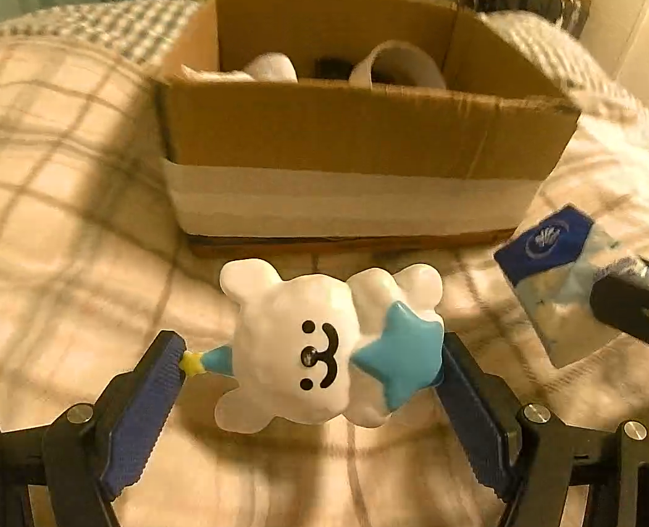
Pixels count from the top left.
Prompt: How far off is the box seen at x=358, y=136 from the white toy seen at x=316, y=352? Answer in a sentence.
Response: The estimated distance from the box seen at x=358, y=136 to the white toy seen at x=316, y=352 is 9.8 cm.

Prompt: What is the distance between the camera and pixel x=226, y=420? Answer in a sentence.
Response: Pixel x=226, y=420 appears at a camera distance of 10.5 cm.

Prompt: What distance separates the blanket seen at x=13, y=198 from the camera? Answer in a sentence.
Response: The distance from the camera to the blanket seen at x=13, y=198 is 14.2 cm.

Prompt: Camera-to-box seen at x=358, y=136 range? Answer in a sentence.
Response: Seen from the camera, the box seen at x=358, y=136 lies at a depth of 15.5 cm.

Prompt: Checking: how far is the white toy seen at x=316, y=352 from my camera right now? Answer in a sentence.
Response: From the viewpoint of this photo, the white toy seen at x=316, y=352 is 9.6 cm away.

